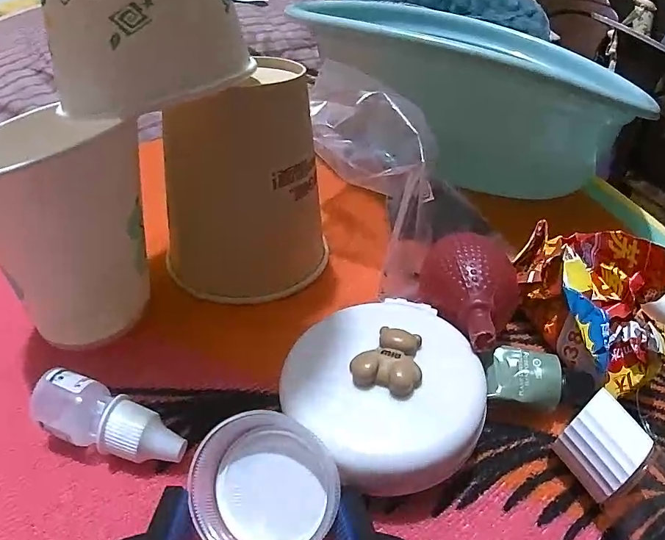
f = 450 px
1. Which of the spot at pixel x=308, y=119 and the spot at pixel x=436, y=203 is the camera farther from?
the spot at pixel x=436, y=203
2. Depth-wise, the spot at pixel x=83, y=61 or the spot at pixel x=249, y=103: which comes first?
the spot at pixel x=83, y=61
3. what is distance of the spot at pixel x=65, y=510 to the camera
105 mm
